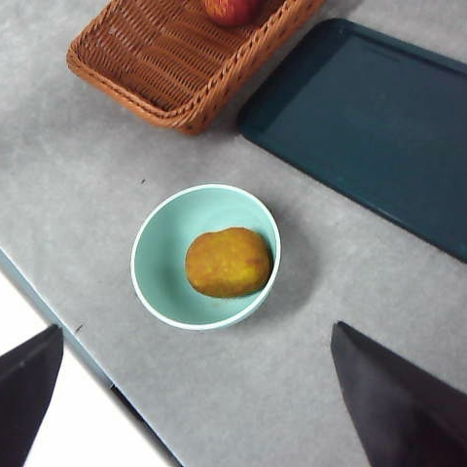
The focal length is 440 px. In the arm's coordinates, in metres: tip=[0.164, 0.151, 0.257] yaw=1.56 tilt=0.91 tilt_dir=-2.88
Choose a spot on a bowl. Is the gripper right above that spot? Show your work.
Bowl: at (170, 262)
Going straight down, the gripper lands at: (300, 421)
Gap right in the image: about -0.096 m
Gap up in the image: about 0.128 m
Image right, in the arm's axes = (cos(yaw), sin(yaw)) = (cos(1.56), sin(1.56)) = (0.011, 1.000)
Image up, in the arm's axes = (-sin(yaw), cos(yaw)) = (-1.000, 0.011)
Move = gap right * image right + gap up * image up = -0.096 * (0.011, 1.000) + 0.128 * (-1.000, 0.011) = (-0.129, -0.095) m
Goal = tip + move = (0.164, 0.151) + (-0.129, -0.095) = (0.035, 0.056) m
Distance to move = sqrt((-0.129)^2 + (-0.095)^2) = 0.160 m
Lined up (within 0.02 m)? 0.160 >= 0.02, so no
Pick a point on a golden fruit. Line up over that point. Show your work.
Golden fruit: at (229, 260)
Going straight down, the gripper lands at: (300, 421)
Gap right in the image: about -0.037 m
Gap up in the image: about 0.111 m
Image right, in the arm's axes = (cos(yaw), sin(yaw)) = (cos(1.56), sin(1.56)) = (0.011, 1.000)
Image up, in the arm's axes = (-sin(yaw), cos(yaw)) = (-1.000, 0.011)
Move = gap right * image right + gap up * image up = -0.037 * (0.011, 1.000) + 0.111 * (-1.000, 0.011) = (-0.111, -0.036) m
Goal = tip + move = (0.164, 0.151) + (-0.111, -0.036) = (0.053, 0.115) m
Distance to move = sqrt((-0.111)^2 + (-0.036)^2) = 0.117 m
Lined up before moving (within 0.02 m)? 0.117 >= 0.02, so no
